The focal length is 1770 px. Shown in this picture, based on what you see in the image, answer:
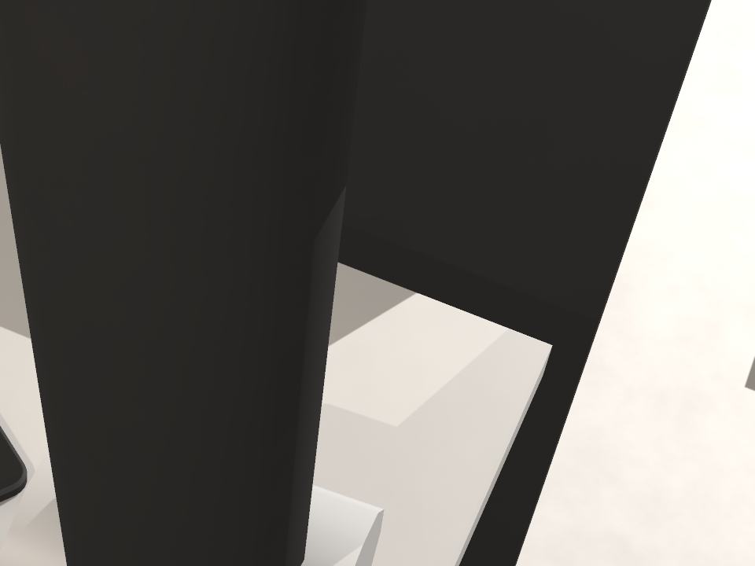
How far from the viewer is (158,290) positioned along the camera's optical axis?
15.66 inches

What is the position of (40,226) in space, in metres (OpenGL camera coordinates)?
(-0.076, 0.013, -0.398)

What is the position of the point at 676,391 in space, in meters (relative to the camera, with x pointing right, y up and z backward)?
(0.297, -0.108, -1.759)

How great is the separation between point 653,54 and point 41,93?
68.2 cm

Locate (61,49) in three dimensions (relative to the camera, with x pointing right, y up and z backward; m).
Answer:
(-0.060, 0.044, -0.336)

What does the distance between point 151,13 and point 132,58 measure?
0.014 m

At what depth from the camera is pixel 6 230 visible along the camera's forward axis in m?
0.929

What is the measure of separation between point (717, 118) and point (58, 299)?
169.2cm

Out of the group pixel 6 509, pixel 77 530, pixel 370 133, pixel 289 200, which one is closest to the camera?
pixel 289 200

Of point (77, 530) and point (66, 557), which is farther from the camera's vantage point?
point (66, 557)

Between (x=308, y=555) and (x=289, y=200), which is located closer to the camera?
(x=289, y=200)

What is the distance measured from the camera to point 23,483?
0.822m

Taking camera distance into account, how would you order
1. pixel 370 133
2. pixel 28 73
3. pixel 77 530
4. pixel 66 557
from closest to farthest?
pixel 28 73
pixel 77 530
pixel 66 557
pixel 370 133

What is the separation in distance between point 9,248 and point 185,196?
0.574 meters

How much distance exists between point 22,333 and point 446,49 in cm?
31.7

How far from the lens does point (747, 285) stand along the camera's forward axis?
186.7 centimetres

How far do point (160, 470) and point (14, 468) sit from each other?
369 mm

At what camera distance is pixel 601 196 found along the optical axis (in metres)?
1.080

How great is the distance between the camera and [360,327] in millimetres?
916

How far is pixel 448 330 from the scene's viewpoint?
0.922m

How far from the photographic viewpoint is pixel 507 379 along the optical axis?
0.906 metres

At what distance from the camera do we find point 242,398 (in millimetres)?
446
